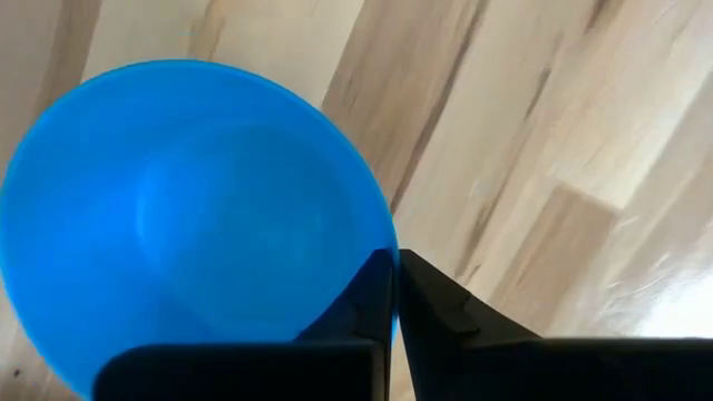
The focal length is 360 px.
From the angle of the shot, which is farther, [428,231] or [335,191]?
[428,231]

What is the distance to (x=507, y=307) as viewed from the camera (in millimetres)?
167

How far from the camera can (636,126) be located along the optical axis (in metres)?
0.149

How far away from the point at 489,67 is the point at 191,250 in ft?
0.466

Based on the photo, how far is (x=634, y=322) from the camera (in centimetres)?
16.9

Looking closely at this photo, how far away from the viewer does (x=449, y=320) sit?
0.063m

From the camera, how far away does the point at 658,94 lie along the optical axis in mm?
146

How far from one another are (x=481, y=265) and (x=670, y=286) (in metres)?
0.088

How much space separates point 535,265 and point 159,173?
0.163 meters

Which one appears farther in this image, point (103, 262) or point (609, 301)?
point (609, 301)

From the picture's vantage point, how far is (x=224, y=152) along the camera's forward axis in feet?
0.459

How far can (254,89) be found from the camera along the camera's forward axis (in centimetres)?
10.9

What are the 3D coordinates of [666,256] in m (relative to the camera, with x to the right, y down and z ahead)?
(0.137, 0.025, 0.162)

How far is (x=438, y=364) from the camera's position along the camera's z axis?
65 millimetres

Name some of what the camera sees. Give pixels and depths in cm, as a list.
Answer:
- blue bowl (191, 223): 14.7 cm

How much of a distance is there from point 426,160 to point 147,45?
0.121 metres

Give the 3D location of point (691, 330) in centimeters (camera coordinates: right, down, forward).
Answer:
(15.5, 6.1, 17.0)
